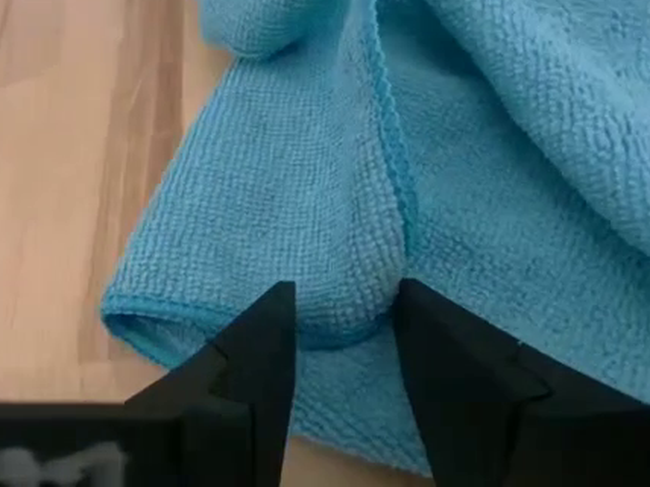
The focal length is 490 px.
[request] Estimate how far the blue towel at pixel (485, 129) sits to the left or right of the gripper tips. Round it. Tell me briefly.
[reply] Close to 4 centimeters right.
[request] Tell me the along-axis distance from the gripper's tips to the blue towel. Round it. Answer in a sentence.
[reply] That'd be 4 centimeters.
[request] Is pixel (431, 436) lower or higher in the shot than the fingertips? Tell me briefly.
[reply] In the shot, pixel (431, 436) appears lower than the fingertips.
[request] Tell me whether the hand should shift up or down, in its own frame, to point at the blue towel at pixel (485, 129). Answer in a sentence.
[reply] Go up.
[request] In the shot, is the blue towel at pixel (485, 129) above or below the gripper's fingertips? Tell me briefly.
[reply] In the shot, the blue towel at pixel (485, 129) is above the gripper's fingertips.
